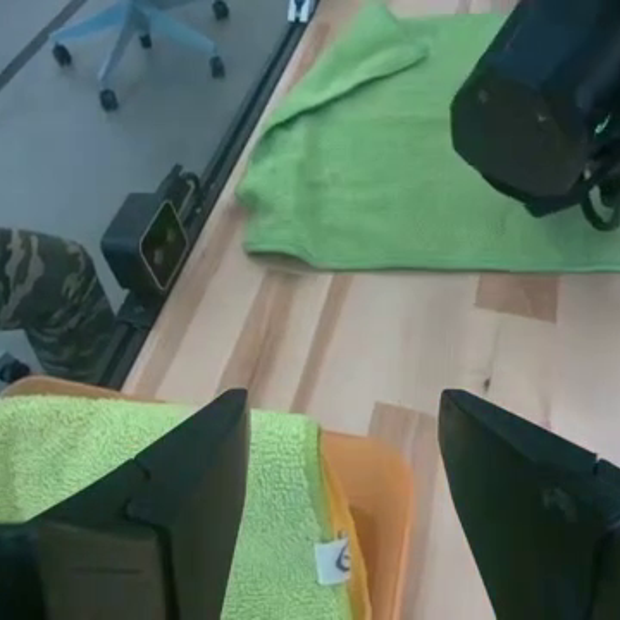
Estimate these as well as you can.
> Work out how far left or right the orange bin at (367,465) is from the claw. Answer in millimetres. Use a full sentence.
Seen from the wrist camera, the orange bin at (367,465) is offset from the fingertips by 21 mm right.
> Is the tool tip closer to the cloth at (364,195) or the small white tag at (333,551)? Use a full sentence.
The jaws are nearer to one of the cloth at (364,195) and the small white tag at (333,551), namely the small white tag.
> Vertical misalignment, gripper frame, to the orange bin at (367,465): how much and which way, in millimetres? Use a full sentence.
Relative to where the jaws point in the wrist view, the orange bin at (367,465) is 85 mm down.
